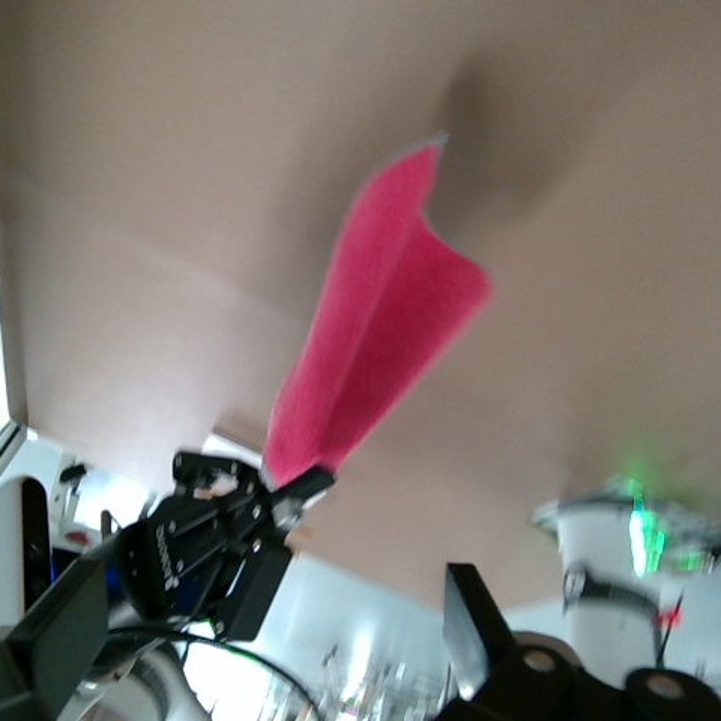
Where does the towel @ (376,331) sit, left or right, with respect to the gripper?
From the hand's current position, the towel @ (376,331) is to the right.
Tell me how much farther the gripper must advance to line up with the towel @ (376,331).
Along where the gripper points, the separation between its tips and the towel @ (376,331) is 307 mm.
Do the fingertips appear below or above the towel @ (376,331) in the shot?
The fingertips appear below the towel @ (376,331) in the shot.
